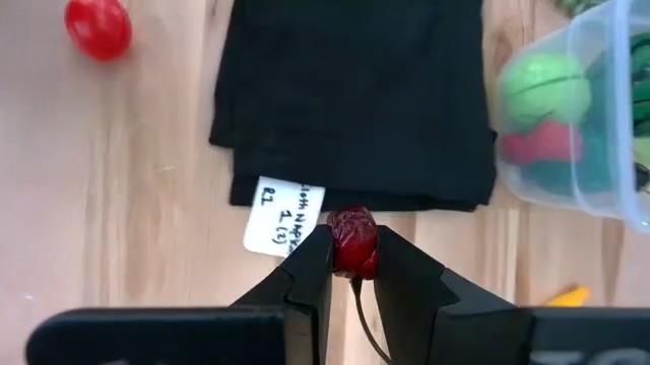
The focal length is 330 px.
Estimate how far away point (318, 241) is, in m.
0.091
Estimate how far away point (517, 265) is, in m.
0.238
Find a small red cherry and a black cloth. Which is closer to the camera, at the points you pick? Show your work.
Small red cherry: at (98, 21), depth: about 13.3 cm
Black cloth: at (350, 116), depth: about 18.3 cm
Comparison: 13.3 < 18.3
Closer: small red cherry
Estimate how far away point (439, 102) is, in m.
0.194
